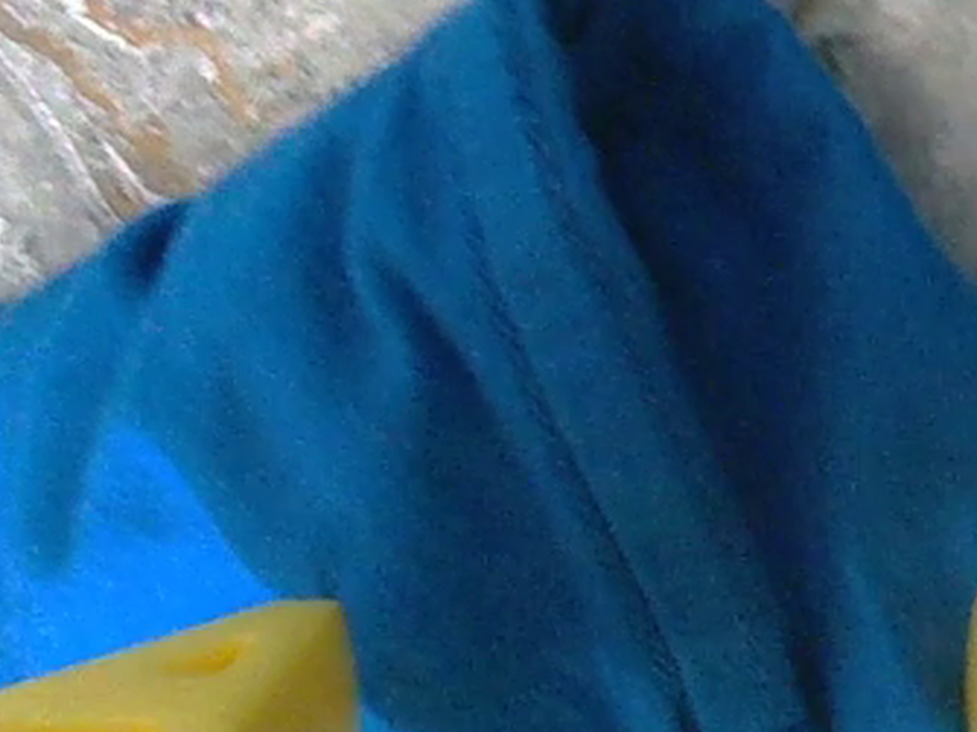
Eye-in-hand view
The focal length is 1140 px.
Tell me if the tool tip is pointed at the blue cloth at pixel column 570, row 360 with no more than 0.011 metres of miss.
no
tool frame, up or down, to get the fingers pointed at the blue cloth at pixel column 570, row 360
up
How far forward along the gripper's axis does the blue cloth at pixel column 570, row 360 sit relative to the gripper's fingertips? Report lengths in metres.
0.011 metres
